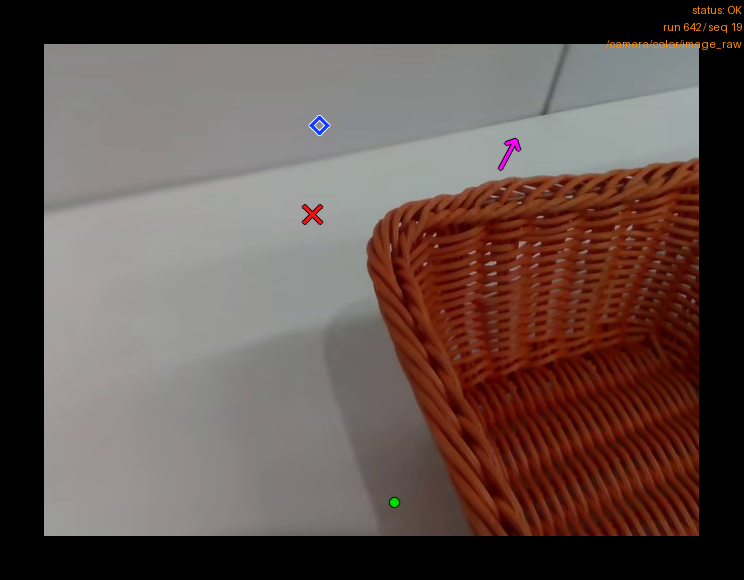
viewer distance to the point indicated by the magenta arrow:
0.520 meters
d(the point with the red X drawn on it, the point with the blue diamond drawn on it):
0.065 meters
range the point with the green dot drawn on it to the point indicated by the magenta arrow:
0.326 meters
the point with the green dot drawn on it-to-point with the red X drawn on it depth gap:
0.134 meters
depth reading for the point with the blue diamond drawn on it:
0.456 meters
